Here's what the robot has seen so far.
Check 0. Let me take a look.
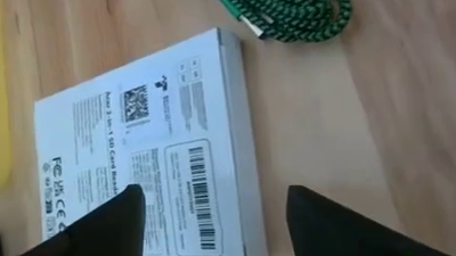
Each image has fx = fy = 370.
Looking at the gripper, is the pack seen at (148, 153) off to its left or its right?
left

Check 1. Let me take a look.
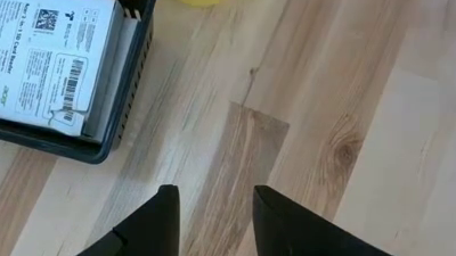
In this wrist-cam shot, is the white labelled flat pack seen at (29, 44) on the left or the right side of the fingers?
left

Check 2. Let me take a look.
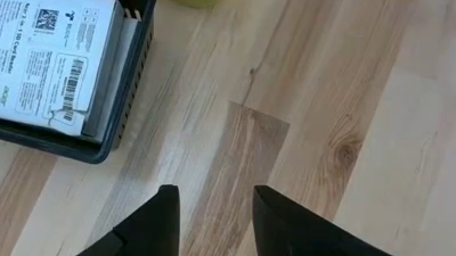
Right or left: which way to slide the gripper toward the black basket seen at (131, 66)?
left

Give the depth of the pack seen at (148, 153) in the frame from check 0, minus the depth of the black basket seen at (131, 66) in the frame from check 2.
-2 in

